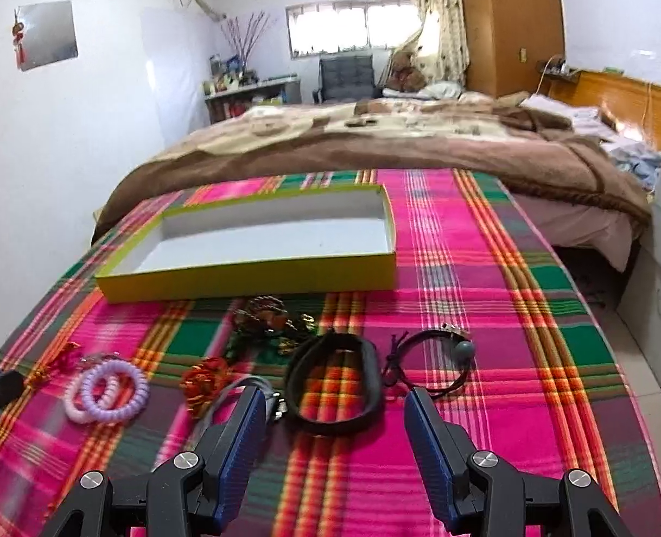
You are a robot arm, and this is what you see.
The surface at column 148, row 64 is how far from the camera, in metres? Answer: 1.740
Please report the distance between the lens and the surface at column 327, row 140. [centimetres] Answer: 94.3
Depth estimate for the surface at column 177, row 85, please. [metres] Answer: 2.092
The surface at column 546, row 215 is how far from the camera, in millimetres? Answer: 716
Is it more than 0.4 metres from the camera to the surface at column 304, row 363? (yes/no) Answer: no
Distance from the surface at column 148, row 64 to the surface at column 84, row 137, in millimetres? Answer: 817
